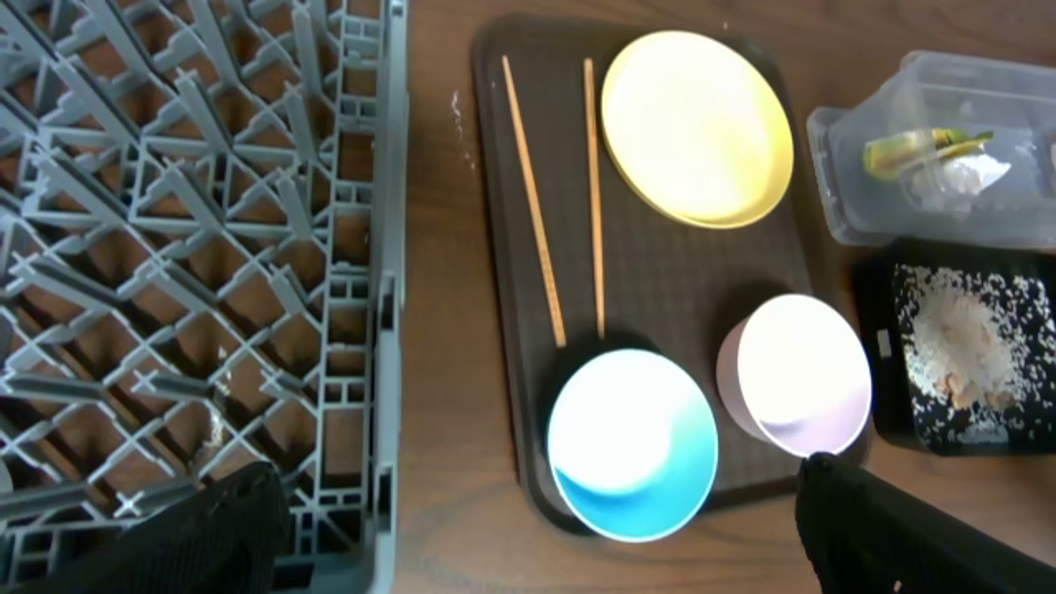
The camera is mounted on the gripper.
The breadth of the yellow plate is about 18.5 centimeters.
The yellow plate sits 47.1 centimeters from the camera.
The distance from the yellow plate at (698, 134) to the shallow black tray at (690, 278) is 13.3 centimeters.
